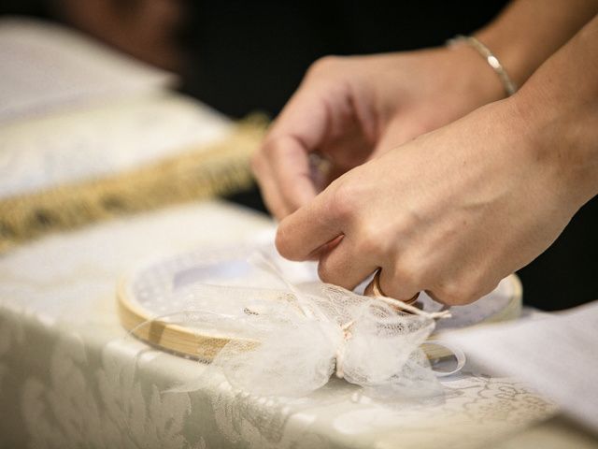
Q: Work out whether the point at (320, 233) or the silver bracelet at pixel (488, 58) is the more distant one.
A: the silver bracelet at pixel (488, 58)
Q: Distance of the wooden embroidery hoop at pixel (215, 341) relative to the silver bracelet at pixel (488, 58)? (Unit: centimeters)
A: 22.6cm
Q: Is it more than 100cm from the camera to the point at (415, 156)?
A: no
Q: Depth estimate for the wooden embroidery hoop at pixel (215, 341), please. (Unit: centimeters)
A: 46.1cm
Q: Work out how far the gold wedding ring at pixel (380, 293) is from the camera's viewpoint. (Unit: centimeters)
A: 45.7cm
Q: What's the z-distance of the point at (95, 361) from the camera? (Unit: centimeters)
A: 50.6cm
